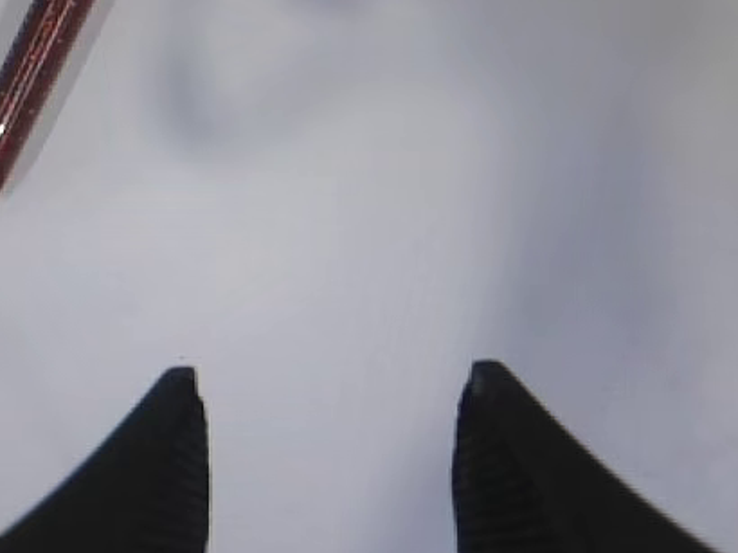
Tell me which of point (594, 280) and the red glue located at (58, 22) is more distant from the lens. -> Point (594, 280)
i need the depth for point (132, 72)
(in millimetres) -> 256 millimetres
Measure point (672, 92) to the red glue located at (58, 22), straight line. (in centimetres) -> 17.9 centimetres
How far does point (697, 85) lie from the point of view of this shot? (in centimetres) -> 26.4 centimetres
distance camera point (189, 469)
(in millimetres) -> 105 millimetres
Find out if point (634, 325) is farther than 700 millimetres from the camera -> No
